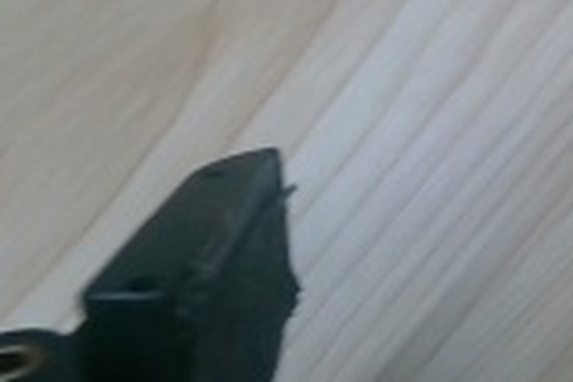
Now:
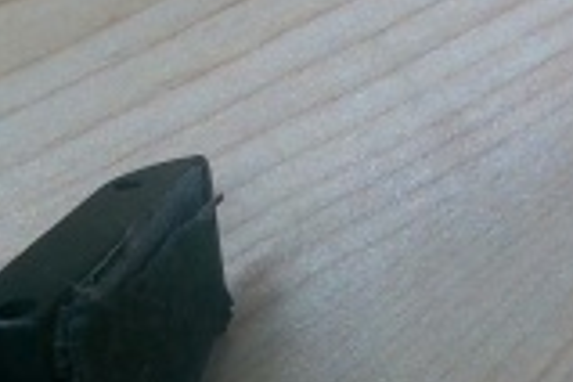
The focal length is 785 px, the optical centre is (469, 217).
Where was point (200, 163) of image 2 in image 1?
on the gripper
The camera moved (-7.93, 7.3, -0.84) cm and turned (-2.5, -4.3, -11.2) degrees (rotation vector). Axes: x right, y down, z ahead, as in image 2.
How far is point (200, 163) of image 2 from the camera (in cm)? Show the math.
In image 1: it moves with the camera, so can't triangulate
Depth by eye ≈ 8.6 cm
